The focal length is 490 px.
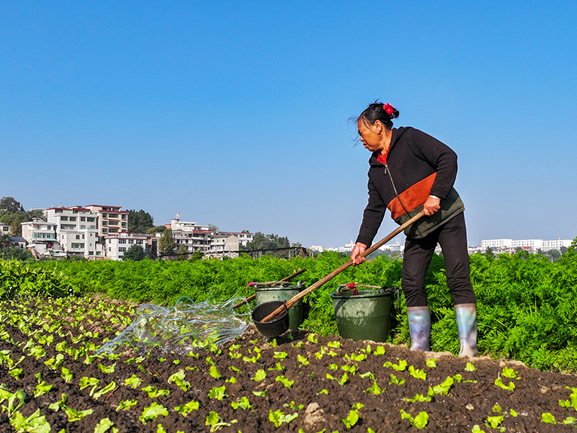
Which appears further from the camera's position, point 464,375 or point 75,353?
point 75,353

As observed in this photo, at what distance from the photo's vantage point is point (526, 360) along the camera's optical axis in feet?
12.5

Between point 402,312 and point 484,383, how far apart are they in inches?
64.1

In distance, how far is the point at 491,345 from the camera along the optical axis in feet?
13.2

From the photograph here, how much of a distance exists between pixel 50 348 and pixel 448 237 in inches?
153

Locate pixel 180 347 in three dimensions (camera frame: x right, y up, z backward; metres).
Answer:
(-0.99, -1.20, -4.51)

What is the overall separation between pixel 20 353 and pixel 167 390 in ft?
7.33

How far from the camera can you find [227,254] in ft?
40.4

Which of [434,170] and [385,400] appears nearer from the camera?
[385,400]

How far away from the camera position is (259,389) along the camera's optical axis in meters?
3.21

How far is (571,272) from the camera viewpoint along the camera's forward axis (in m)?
3.84

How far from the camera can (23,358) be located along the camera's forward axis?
419 cm

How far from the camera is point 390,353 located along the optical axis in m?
4.04

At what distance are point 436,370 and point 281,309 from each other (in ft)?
5.17

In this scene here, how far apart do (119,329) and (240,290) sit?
5.62 feet

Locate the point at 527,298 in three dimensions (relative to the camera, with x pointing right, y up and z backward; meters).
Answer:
(1.91, -0.65, -3.91)

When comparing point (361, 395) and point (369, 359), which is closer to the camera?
point (361, 395)

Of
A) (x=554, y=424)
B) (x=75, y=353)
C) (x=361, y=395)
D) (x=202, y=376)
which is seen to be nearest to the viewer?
(x=554, y=424)

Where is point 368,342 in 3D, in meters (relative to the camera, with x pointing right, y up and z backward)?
(0.72, -1.13, -4.41)

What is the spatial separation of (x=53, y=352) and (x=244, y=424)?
2.78 metres

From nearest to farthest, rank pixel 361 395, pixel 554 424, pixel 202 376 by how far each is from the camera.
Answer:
1. pixel 554 424
2. pixel 361 395
3. pixel 202 376

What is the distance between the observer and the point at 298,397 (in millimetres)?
3002

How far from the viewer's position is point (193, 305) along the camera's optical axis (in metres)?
5.44
